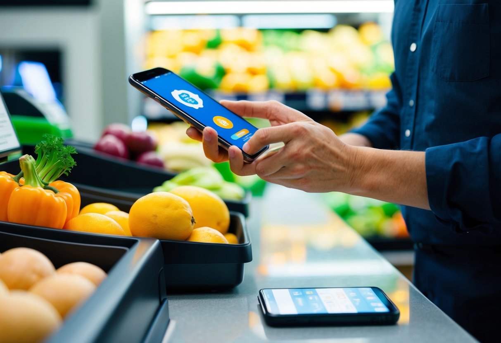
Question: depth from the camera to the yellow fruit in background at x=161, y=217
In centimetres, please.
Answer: 87.2 centimetres

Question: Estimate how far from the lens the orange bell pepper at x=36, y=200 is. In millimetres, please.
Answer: 840 millimetres

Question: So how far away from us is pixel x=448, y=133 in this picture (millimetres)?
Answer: 1068 millimetres

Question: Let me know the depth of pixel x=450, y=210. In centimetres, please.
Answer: 93.1 centimetres

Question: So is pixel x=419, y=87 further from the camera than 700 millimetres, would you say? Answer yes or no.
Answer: yes

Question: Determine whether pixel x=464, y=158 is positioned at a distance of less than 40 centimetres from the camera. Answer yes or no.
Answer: no

